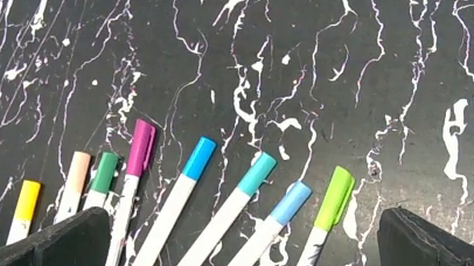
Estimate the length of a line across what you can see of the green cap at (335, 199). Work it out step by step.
Physical size ≈ 4.1 cm
Edge pixels: (324, 230), (346, 170)
Size in pixels = sqrt((346 - 324)^2 + (230 - 170)^2) = 64 px
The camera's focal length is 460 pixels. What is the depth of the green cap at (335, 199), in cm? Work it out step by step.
Distance from the camera = focal length * physical size / size in pixels = 460 * 4.1 / 64 = 29.5 cm
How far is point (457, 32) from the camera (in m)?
0.30
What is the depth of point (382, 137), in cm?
30.2
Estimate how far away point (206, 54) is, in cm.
34.5
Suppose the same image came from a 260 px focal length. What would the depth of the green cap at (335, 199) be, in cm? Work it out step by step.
Distance from the camera = focal length * physical size / size in pixels = 260 * 4.1 / 64 = 16.7 cm
